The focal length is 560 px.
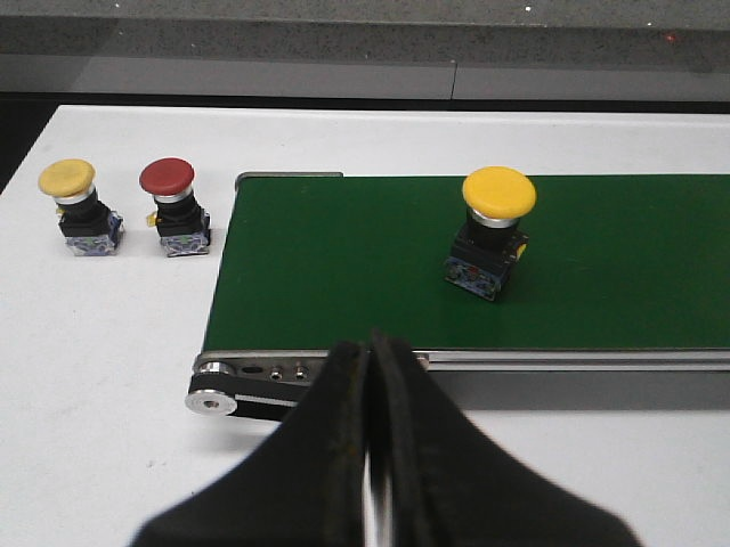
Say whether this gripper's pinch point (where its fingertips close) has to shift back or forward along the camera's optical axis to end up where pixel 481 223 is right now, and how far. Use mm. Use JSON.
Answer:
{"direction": "forward", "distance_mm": 193}

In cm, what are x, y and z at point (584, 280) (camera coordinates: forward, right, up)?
(35.1, 13.6, -1.9)

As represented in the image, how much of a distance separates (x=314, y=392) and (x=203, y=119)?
54.0 cm

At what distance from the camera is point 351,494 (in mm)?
59

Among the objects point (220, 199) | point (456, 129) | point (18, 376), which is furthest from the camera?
point (456, 129)

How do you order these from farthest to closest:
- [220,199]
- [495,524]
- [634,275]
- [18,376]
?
[220,199] > [18,376] > [634,275] > [495,524]

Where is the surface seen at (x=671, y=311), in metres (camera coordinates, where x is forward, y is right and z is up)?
(0.335, 0.180, -0.036)

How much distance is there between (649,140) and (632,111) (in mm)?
49

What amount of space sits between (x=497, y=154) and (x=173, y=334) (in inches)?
13.23

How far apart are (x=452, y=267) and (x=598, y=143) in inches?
11.80

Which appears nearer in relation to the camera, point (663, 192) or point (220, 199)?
point (663, 192)

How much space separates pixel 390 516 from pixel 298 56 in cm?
52.7

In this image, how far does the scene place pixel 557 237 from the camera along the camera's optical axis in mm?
375

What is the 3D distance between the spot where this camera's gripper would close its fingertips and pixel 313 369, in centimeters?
20.6

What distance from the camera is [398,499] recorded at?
69mm

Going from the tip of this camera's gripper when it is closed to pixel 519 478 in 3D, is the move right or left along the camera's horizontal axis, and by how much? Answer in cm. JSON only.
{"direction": "right", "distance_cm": 1.8}

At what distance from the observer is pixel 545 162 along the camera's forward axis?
1.760 feet

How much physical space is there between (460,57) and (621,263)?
280mm

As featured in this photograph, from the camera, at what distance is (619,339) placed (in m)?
0.32

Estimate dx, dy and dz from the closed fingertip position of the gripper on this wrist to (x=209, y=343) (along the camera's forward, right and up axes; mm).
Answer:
(203, -88, -20)

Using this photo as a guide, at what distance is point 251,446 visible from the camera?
0.35 m

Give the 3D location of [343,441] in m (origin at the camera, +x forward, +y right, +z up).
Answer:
(0.073, -0.003, -0.025)

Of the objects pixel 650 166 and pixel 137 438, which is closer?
pixel 137 438

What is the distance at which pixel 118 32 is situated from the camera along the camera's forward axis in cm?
53.7

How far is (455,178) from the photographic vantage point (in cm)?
41.5

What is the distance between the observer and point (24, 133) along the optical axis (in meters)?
0.57
